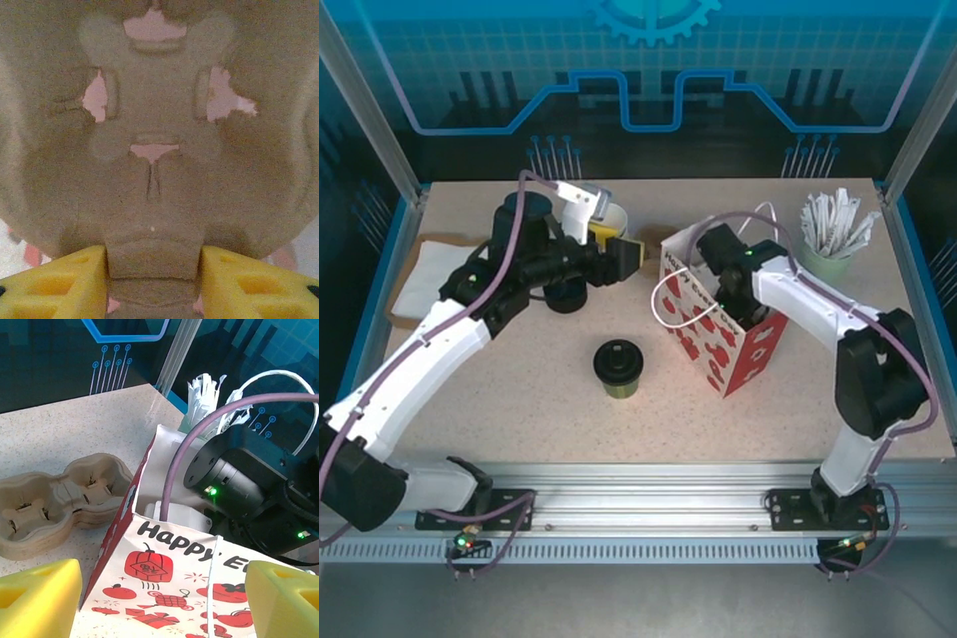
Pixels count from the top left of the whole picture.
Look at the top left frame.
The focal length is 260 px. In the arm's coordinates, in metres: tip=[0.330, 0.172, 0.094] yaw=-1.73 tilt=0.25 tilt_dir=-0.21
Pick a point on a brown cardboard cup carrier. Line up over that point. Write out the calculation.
Brown cardboard cup carrier: at (149, 133)
Spot straight below the gripper: (153, 258)
Error right in the picture ~ -0.002 m
Error up in the picture ~ 0.041 m
Picture right, in the arm's axes = (cos(yaw), sin(yaw)) = (cos(-1.73), sin(-1.73)) = (-0.159, -0.987)
Picture up, in the arm's axes = (-sin(yaw), cos(yaw)) = (0.987, -0.159)
Move = error right * picture right + error up * picture up = -0.002 * (-0.159, -0.987) + 0.041 * (0.987, -0.159) = (0.041, -0.005) m
New position = tip + move = (0.330, 0.172) + (0.041, -0.005) = (0.371, 0.167) m
Length of the move = sqrt(0.041**2 + (-0.005)**2) = 0.041 m
Lined up before moving (within 0.02 m)? 0.041 >= 0.02, so no
